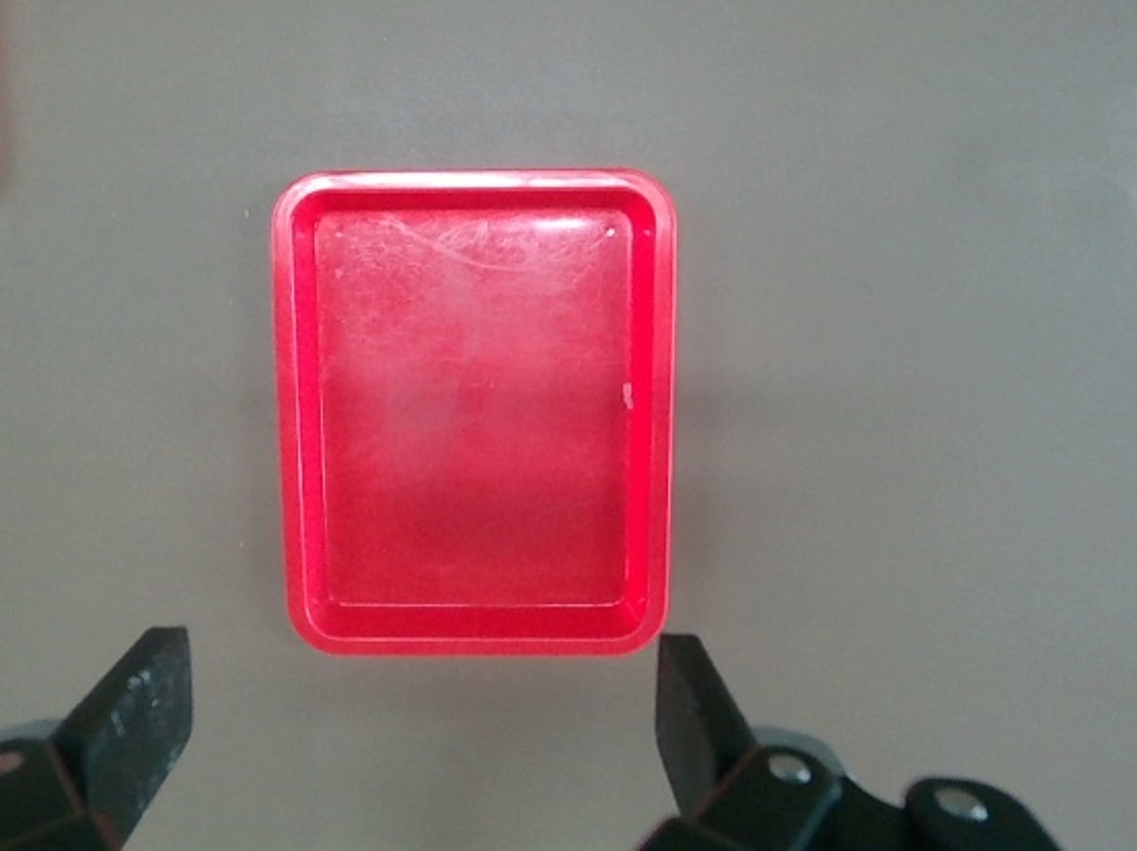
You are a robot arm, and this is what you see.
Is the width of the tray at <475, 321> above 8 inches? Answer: Yes.
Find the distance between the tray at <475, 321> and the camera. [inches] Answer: 21.8
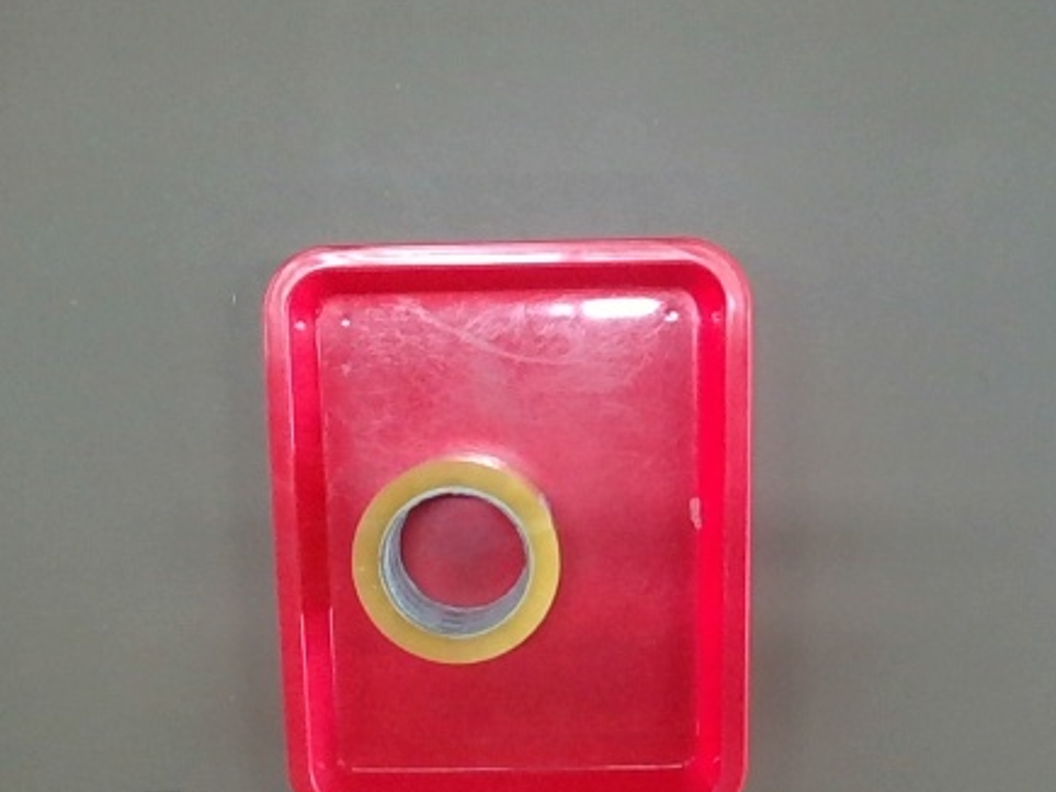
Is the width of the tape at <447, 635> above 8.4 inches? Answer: No.
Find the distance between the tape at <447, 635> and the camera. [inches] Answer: 20.1
